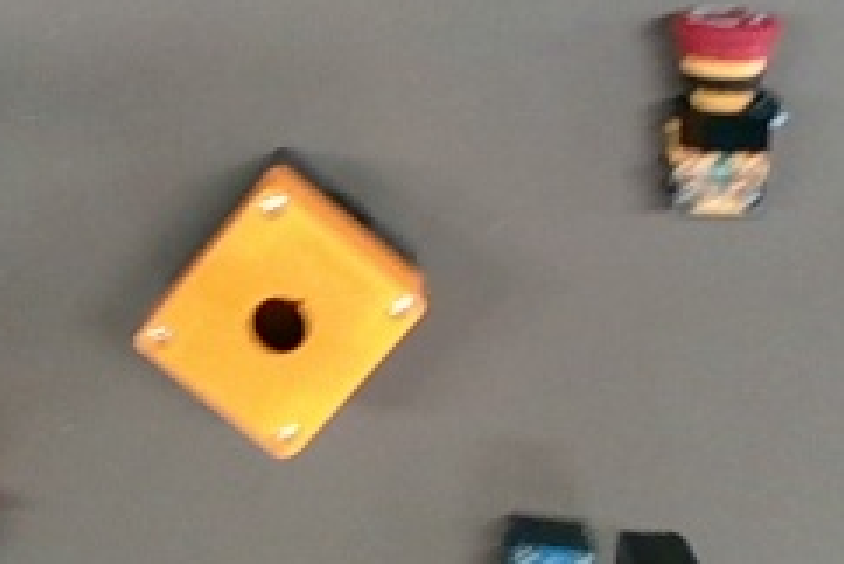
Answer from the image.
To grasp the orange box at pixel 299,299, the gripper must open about 7.4 centimetres.
